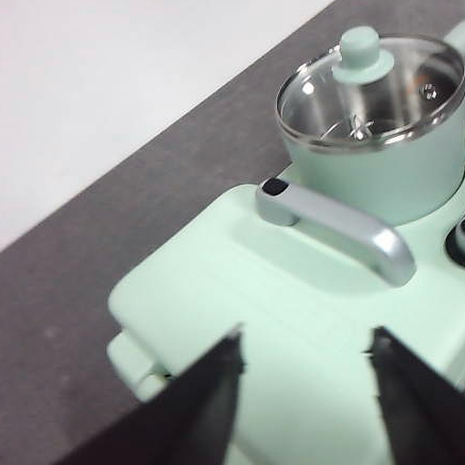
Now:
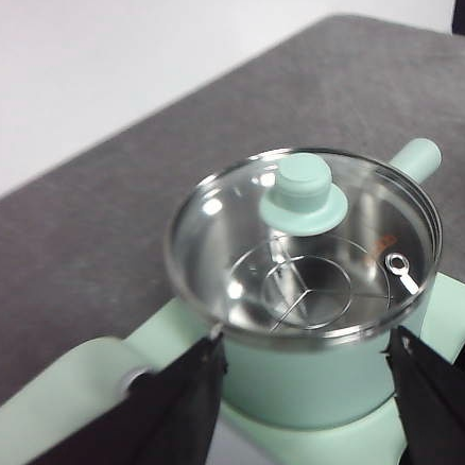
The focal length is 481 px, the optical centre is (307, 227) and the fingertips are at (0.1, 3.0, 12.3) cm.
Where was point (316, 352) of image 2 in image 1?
[378, 151]
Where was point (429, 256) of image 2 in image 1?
[457, 84]
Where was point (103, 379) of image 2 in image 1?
[251, 202]
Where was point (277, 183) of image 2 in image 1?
[342, 52]
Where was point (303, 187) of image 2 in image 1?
[358, 47]
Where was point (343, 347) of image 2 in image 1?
[395, 145]
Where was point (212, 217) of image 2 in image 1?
[309, 95]
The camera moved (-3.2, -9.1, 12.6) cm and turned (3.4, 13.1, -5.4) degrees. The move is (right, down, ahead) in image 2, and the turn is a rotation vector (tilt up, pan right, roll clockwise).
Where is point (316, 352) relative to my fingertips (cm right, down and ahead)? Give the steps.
Match in image 1: (378, 151)
Lens distortion: small
With the camera's turn undone = (378, 151) rotated by (-3.4, -13.1, 5.4) degrees = (273, 182)
Disparity in y = 182 - 352 = -170 px
Pixels from centre = 182 - 227 = -45 px
Depth = (focal length × move down - pixels from centre × move ahead) / disparity = (481 × (-9.1) - (-45) × 12.6) / (-170) = (-4377.1 - (-567)) / (-170) = -3810.1 / (-170) = 22.4 cm
Right of the camera = (x - centre x) × depth / focal length = (316 - 307) × 22.4 / 481 = 0.4 cm
Down from the camera = (y - centre y) × depth / focal length = (352 - 227) × 22.4 / 481 = 5.8 cm
Offset = (right, down, depth) - fingertips = (0.4, 5.8, 22.4) - (0.1, 3.0, 12.3) = (0.3, 2.8, 10.1) cm
Between the fingers? no
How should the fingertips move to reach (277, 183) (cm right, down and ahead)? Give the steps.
Match in image 1: (342, 52)
Lens distortion: small
With the camera's turn undone = (342, 52) rotated by (-3.4, -13.1, 5.4) degrees = (247, 82)
Disparity in y = 82 - 183 = -101 px
Pixels from centre = 82 - 227 = -145 px
Depth = (focal length × move down - pixels from centre × move ahead) / disparity = (481 × (-9.1) - (-145) × 12.6) / (-101) = (-4377.1 - (-1827)) / (-101) = -2550.1 / (-101) = 25.2 cm
Right of the camera = (x - centre x) × depth / focal length = (277 - 307) × 25.2 / 481 = -1.6 cm
Down from the camera = (y - centre y) × depth / focal length = (183 - 227) × 25.2 / 481 = -2.3 cm
Offset = (right, down, depth) - fingertips = (-1.6, -2.3, 25.2) - (0.1, 3.0, 12.3) = (-1.7, -5.3, 12.9) cm
Between the fingers? no
